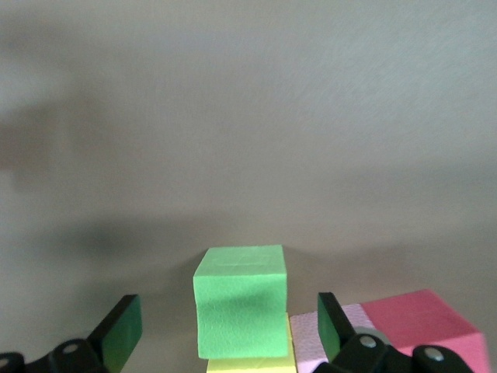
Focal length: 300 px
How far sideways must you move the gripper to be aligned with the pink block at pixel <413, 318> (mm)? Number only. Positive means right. 135
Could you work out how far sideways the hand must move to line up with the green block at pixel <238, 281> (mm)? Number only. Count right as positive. 4
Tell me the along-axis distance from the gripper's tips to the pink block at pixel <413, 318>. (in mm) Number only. 55
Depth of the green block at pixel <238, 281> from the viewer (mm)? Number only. 188
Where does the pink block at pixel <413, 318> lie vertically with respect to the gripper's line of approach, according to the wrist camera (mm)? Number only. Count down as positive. 46
